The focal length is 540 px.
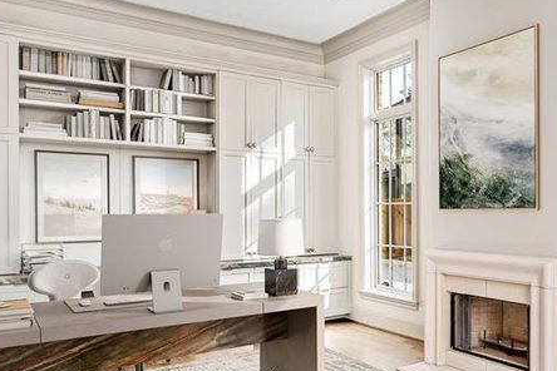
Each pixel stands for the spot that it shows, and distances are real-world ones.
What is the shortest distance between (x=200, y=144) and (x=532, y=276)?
341cm

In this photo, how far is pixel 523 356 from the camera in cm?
339

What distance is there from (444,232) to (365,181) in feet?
5.31

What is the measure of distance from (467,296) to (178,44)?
146 inches

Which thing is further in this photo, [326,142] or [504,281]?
[326,142]

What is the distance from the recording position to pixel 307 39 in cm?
616

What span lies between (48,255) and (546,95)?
3.96 meters

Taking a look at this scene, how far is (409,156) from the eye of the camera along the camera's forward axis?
5124mm

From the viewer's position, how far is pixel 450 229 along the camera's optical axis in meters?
4.08

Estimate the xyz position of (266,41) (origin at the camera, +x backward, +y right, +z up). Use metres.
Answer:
(-6.03, -0.09, 1.55)

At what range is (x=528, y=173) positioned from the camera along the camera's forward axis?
340 centimetres

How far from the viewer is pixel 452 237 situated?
4.06m

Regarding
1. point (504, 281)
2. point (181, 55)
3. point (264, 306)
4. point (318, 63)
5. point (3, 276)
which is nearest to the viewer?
point (264, 306)

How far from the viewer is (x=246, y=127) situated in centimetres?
564

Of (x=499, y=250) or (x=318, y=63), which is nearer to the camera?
(x=499, y=250)

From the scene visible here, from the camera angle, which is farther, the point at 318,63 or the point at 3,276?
the point at 318,63

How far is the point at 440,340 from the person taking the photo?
3944mm

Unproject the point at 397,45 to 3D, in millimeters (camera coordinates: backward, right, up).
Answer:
(-5176, 1167, 1354)

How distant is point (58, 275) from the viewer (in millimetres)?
3662

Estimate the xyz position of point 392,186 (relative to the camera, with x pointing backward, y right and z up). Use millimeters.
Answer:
(-5392, 1172, -9)

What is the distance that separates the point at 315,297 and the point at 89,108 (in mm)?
2967

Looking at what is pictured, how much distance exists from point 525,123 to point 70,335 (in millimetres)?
2919

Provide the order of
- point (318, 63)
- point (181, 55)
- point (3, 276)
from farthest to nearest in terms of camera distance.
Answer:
point (318, 63) > point (181, 55) > point (3, 276)
